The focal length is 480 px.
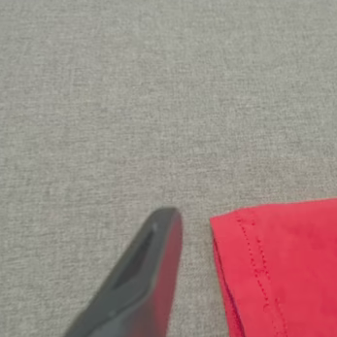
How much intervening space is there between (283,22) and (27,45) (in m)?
0.149

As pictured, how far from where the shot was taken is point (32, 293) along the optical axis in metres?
0.204

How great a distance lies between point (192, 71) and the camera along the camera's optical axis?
268 millimetres

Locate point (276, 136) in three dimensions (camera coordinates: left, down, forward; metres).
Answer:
(-0.052, -0.015, 0.233)

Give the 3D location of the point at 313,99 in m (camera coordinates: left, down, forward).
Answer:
(-0.075, -0.036, 0.245)

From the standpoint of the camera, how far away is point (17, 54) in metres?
0.293

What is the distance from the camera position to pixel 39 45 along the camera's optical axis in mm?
296

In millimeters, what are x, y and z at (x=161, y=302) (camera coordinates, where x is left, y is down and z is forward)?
(1, 24, 91)

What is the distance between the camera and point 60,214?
22.3cm

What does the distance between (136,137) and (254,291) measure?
9.8cm

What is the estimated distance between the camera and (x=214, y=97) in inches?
9.98

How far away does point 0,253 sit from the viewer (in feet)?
0.710

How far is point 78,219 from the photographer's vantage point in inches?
8.67

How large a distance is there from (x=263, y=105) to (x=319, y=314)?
113mm

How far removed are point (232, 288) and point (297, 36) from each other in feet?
0.537

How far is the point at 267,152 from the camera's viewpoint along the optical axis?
22.8cm
